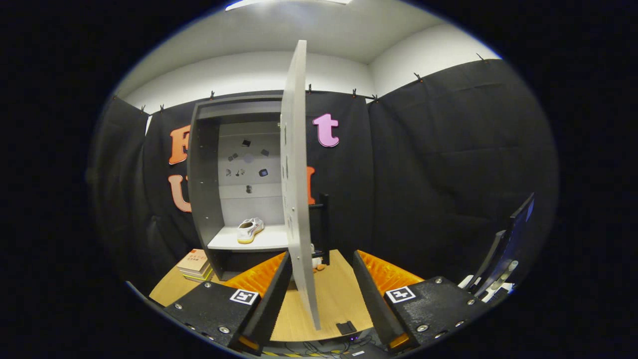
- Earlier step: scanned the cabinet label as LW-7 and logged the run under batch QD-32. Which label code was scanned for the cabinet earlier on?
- The cabinet label was scanned as LW-7.
- In three-dimensional space, how far apart are the surface at <383, 150> and the light wooden desk at <339, 294>?
- 109.8 cm
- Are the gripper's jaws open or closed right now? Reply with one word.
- Open
- Of the light wooden desk at <339, 294> and the surface at <186, 227>, which lies nearer to the camera?
- The closer one is the light wooden desk at <339, 294>.
- Let me know the depth of the shoe cabinet at <205, 189>.
- Roughly 56.1 cm.
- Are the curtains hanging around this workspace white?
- No, they're black.
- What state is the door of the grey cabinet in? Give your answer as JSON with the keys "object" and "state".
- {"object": "cabinet door", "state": "open"}
